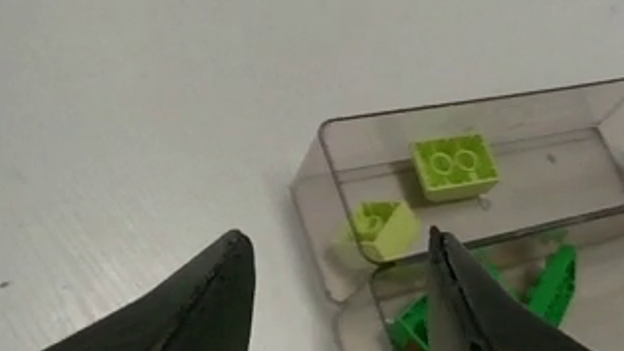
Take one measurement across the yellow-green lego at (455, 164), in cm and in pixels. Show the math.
Real size ≈ 3.7 cm
Edge pixels: (451, 137), (462, 199)
Apparent size = √((462 - 451)² + (199 - 137)²) = 63 px
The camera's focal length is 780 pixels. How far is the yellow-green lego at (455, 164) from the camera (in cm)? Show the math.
Depth = focal length × real size / apparent size = 780 × 3.7 / 63 = 45.8 cm
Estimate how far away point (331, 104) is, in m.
0.460
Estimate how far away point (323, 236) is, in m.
0.394
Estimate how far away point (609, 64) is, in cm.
55.6
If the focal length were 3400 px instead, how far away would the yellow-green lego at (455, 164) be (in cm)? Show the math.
Depth = focal length × real size / apparent size = 3400 × 3.7 / 63 = 199.7 cm
